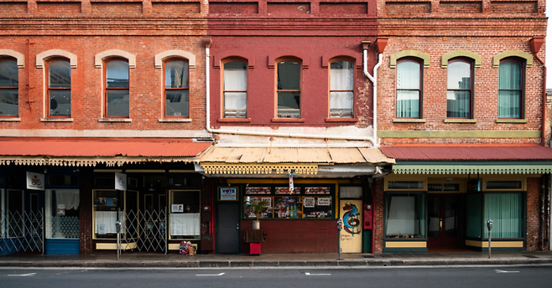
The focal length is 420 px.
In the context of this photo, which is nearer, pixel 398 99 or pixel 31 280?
pixel 31 280

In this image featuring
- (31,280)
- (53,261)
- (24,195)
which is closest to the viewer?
(31,280)

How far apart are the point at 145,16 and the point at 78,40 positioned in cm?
253

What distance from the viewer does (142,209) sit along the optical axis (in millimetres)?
15484

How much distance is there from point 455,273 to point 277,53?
882cm

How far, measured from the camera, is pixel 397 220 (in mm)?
14648

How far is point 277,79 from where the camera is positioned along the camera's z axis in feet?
48.8

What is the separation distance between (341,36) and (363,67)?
4.37ft

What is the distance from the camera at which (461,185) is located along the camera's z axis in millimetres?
15398

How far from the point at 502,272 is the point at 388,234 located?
4.02 m

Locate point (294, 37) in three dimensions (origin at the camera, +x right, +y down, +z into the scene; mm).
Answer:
(630, -3738, 14703)

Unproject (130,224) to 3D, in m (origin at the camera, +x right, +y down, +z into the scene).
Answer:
(-5.16, 2.87, 14.92)

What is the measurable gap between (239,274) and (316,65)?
7.52 m

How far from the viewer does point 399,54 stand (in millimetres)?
14492

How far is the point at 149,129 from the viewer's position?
14.6 m

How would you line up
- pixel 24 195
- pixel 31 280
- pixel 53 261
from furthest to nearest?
pixel 24 195 → pixel 53 261 → pixel 31 280

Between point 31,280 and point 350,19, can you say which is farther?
point 350,19

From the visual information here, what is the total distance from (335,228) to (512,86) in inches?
314

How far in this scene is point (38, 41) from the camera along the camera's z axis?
1472 cm

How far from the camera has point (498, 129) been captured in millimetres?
14547

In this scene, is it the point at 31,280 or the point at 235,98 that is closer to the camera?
the point at 31,280

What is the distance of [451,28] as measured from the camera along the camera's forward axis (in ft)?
47.6

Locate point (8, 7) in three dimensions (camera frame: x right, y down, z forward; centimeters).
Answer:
(-945, -482, 1488)
